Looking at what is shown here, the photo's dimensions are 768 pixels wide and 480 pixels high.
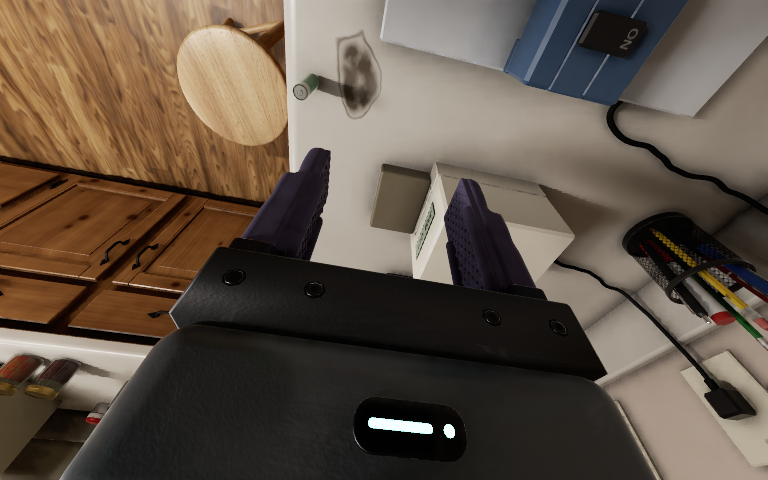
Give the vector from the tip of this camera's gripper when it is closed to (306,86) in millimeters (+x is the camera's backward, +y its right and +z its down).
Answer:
(-99, -76, -112)

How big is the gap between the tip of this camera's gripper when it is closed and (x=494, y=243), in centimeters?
6.7

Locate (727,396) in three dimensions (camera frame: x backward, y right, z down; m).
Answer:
(-0.346, 0.440, 0.200)

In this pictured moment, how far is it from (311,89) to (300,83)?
0.015 m

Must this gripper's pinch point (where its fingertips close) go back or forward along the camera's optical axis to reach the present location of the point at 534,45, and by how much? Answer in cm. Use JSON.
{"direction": "forward", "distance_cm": 5.0}

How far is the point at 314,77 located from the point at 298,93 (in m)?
0.042

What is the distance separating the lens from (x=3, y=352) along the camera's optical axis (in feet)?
2.528

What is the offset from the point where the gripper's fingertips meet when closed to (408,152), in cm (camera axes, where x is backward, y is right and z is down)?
(-18.4, 2.6, -7.9)

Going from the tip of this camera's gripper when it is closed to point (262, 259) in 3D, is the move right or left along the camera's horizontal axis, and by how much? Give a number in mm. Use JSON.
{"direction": "left", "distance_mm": 34}

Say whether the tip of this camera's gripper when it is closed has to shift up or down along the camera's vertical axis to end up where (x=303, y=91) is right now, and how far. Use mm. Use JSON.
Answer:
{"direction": "up", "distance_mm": 107}

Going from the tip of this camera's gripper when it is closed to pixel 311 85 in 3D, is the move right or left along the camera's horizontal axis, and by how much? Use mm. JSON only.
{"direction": "left", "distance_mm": 74}

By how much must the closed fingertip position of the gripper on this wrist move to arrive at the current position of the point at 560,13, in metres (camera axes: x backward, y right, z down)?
(-0.029, 0.113, -0.121)

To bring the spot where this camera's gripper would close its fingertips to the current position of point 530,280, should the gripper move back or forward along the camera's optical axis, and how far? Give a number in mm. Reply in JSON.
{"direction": "back", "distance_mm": 57}

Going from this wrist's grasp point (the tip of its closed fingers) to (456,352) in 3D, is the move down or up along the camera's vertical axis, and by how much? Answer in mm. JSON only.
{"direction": "down", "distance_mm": 54}

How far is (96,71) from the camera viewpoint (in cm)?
110.4

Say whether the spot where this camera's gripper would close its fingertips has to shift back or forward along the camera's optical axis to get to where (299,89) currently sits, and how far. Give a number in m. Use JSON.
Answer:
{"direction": "forward", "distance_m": 0.097}

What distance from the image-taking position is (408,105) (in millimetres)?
299

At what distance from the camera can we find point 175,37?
1.018 meters

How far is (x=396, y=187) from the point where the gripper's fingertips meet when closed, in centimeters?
19.3
